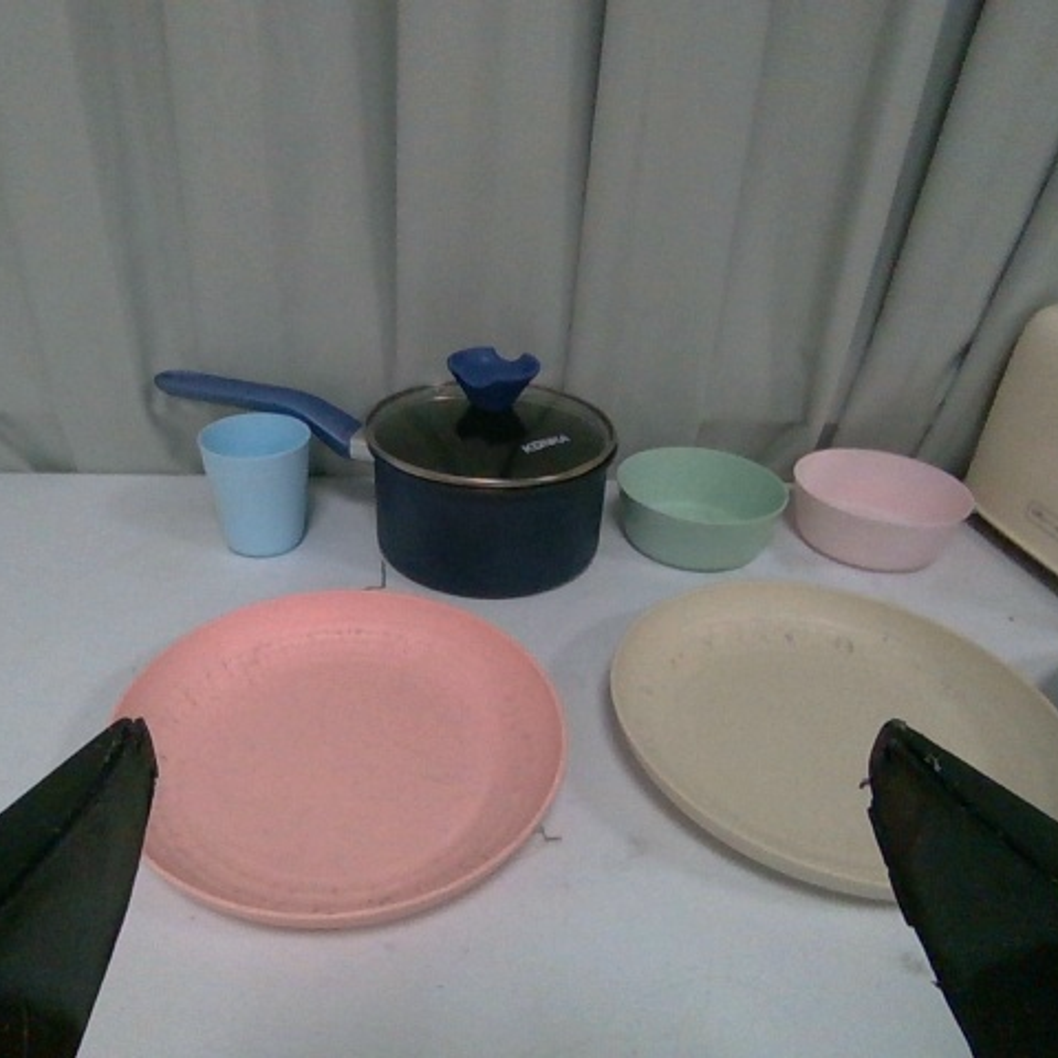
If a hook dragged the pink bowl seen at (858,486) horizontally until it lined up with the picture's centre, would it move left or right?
left
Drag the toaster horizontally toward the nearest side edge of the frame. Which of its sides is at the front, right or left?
right
